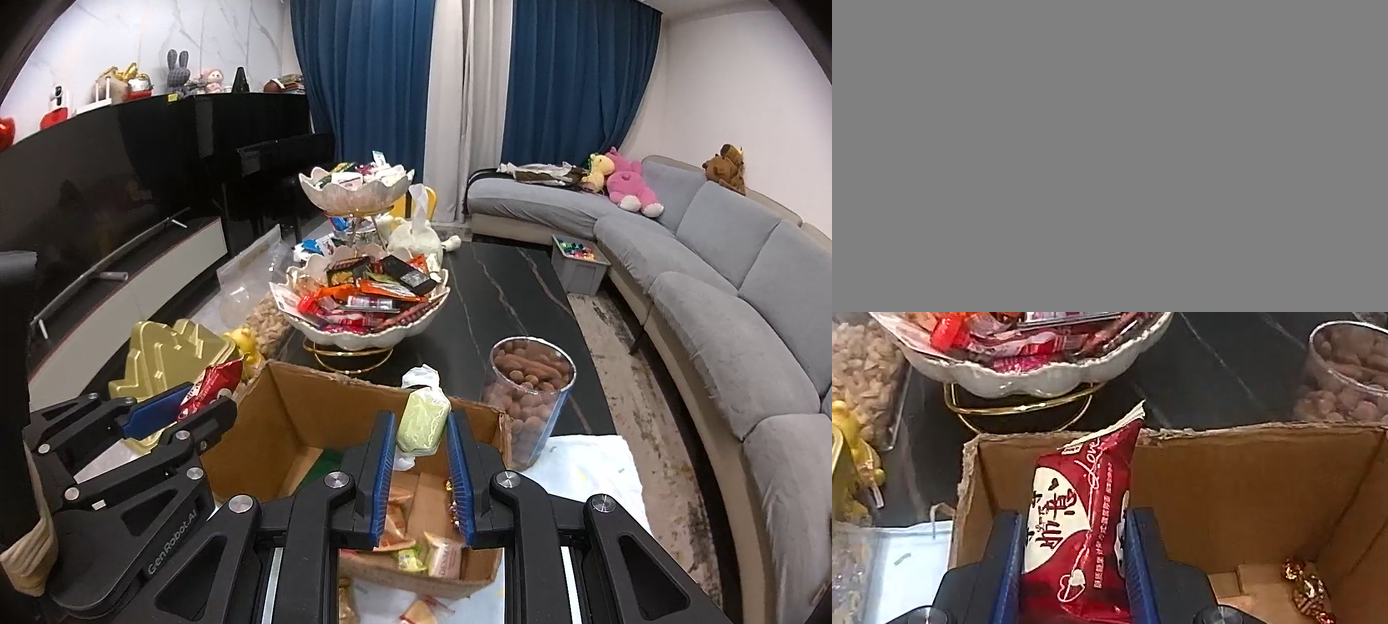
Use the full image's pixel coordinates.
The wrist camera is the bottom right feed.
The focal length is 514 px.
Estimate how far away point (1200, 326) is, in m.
0.60
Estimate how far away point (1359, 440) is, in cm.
25.4
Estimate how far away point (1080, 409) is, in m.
0.49
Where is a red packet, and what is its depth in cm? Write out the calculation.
Pixel: (1079, 519)
Endpoints: (1026, 515), (1122, 521)
Size in pixels = √((1122 - 1026)² + (521 - 515)²) = 96 px
Real size ≈ 2.2 cm
Distance = focal length × real size / size in pixels = 514 × 2.2 / 96 = 11.8 cm
